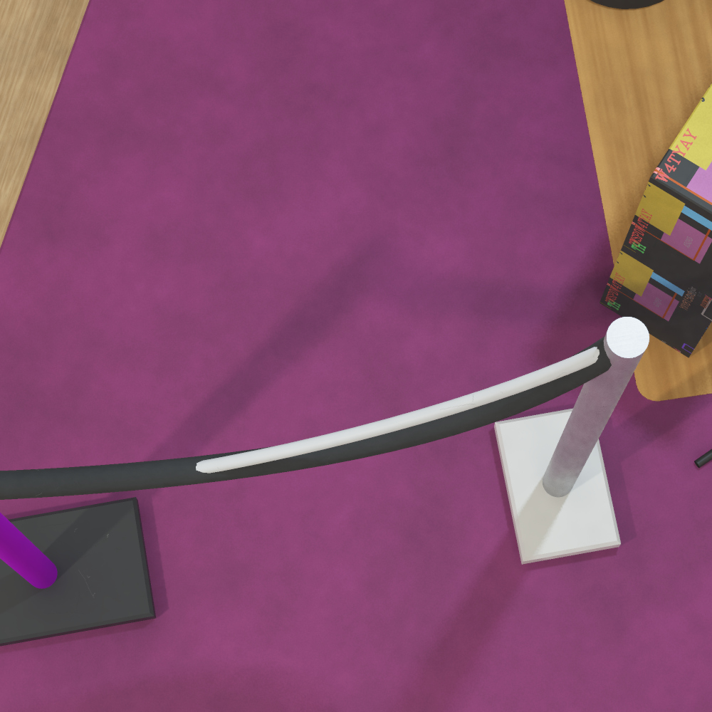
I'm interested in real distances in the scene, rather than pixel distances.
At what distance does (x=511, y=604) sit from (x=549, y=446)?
0.305 feet

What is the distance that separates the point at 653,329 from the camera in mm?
1179

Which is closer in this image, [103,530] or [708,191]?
[708,191]

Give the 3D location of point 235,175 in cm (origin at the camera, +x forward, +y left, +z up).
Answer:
(121.9, 7.3, 10.9)

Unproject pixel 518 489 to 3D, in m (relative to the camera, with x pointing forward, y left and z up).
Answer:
(1.155, -0.093, -0.077)

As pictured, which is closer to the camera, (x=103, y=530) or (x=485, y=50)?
(x=103, y=530)

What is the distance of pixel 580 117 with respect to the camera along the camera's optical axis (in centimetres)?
122.7

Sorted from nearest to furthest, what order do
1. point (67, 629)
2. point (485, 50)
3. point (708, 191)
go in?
1. point (708, 191)
2. point (67, 629)
3. point (485, 50)

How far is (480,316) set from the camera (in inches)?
47.09

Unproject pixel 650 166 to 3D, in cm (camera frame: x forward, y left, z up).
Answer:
(121.8, -17.8, 11.5)

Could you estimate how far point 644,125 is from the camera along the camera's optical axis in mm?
1224

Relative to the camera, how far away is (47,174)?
1.220 m

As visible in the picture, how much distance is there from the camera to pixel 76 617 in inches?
44.83

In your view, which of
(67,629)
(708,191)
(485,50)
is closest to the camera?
(708,191)

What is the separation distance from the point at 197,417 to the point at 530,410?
0.196 meters

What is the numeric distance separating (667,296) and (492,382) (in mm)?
126

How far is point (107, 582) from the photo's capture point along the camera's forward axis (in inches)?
45.02

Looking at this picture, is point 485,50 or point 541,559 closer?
point 541,559

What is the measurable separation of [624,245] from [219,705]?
1.132ft

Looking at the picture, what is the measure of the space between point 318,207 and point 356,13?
5.04 inches

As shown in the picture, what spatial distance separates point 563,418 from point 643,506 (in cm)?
6.9

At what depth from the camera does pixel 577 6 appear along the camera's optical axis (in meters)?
1.244

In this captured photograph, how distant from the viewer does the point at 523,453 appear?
1.160 meters
